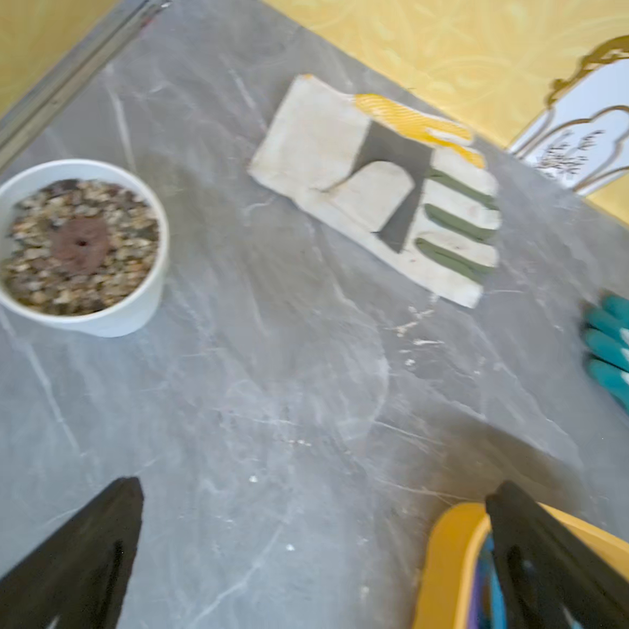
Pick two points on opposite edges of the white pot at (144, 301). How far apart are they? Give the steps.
Physical size ≈ 9.6 cm
Edge pixels: (54, 327), (88, 160)
Apparent size = sqrt((88 - 54)^2 + (327 - 160)^2) = 170 px
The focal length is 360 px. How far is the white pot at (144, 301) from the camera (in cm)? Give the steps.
Distance from the camera = focal length * physical size / apparent size = 360 * 9.6 / 170 = 20.3 cm
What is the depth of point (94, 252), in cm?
20.6
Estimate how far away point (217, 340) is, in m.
0.286
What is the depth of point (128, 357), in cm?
26.7
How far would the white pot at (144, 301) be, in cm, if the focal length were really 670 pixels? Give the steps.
Distance from the camera = focal length * physical size / apparent size = 670 * 9.6 / 170 = 37.8 cm
